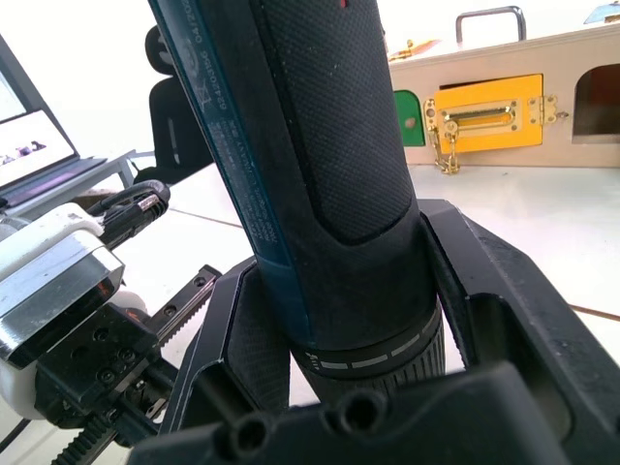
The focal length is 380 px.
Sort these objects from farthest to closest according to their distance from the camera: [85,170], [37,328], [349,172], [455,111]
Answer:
[85,170] → [455,111] → [37,328] → [349,172]

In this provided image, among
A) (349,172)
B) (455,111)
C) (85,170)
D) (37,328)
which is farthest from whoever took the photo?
(85,170)

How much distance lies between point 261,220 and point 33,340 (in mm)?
91

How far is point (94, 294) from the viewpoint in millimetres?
120

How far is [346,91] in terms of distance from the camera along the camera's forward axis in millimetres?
59

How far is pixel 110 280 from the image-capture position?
0.399 ft

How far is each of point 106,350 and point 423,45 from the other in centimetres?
47.2

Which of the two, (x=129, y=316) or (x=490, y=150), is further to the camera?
(x=490, y=150)

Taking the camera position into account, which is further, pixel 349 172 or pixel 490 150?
pixel 490 150

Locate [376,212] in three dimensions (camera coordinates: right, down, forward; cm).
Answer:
(1.1, -0.3, 6.6)

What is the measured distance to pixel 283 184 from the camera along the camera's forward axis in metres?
0.061

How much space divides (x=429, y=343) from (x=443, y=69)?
0.401 meters

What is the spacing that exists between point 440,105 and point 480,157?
0.075 meters

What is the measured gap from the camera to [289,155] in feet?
0.195

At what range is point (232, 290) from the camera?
0.251 ft

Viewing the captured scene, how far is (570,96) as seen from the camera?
0.348 m

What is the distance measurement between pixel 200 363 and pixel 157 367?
10.1cm

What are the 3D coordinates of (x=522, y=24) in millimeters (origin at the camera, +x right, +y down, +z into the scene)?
(196, -188, 346)

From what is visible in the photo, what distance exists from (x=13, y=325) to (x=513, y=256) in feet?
0.419

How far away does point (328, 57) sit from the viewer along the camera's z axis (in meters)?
0.056

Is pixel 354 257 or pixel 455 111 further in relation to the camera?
pixel 455 111

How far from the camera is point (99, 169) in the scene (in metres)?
1.174

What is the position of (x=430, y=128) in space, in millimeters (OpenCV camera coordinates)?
(138, -116, 436)
